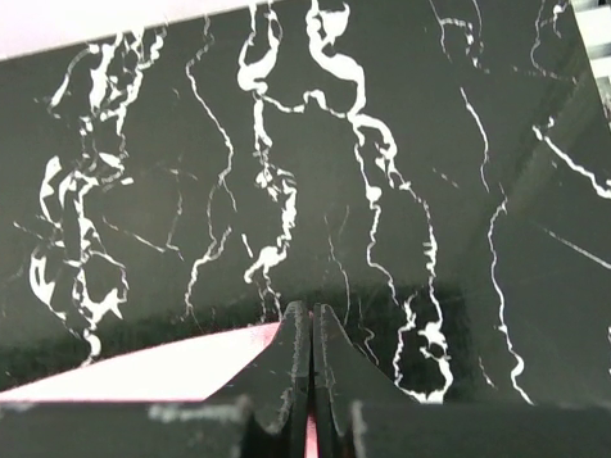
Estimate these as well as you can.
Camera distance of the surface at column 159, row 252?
Estimated at 24.4cm.

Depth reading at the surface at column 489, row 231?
Estimated at 22.0cm.

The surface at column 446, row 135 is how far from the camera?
Estimated at 23.7cm.

